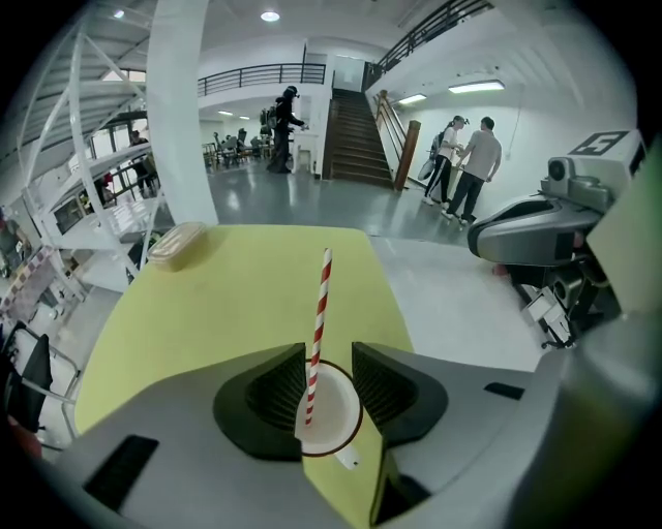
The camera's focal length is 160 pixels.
deeper object, the point at x=319, y=138 vs the yellow table at x=229, y=301	the point at x=319, y=138
true distance the yellow table at x=229, y=301 to the point at x=319, y=138	274.6cm
the point at x=275, y=128 to the point at x=394, y=319 straight line	319.6cm
farther one between the point at x=231, y=200 and the point at x=394, y=319	the point at x=231, y=200
Euclidean the point at x=432, y=279–the point at x=231, y=200	223.9cm
